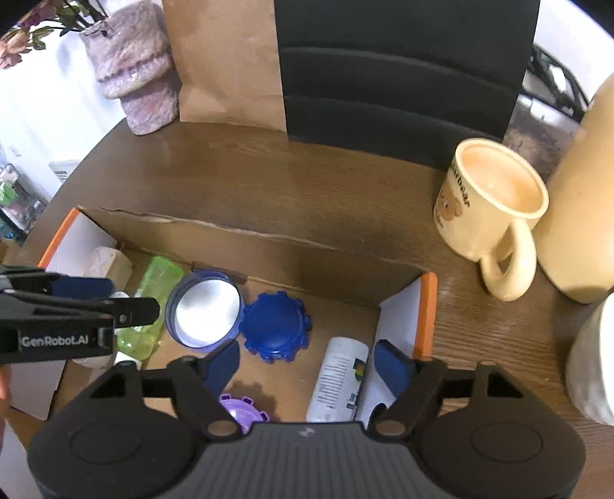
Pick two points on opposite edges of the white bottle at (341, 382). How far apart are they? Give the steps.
Real size: about 2.9 cm
Opposite edges: (317, 377), (360, 387)
Size in the image = sqrt((360 - 317)^2 + (387 - 377)^2) = 44 px
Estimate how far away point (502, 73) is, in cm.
16.7
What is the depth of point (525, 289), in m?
0.170
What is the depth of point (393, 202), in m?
0.278
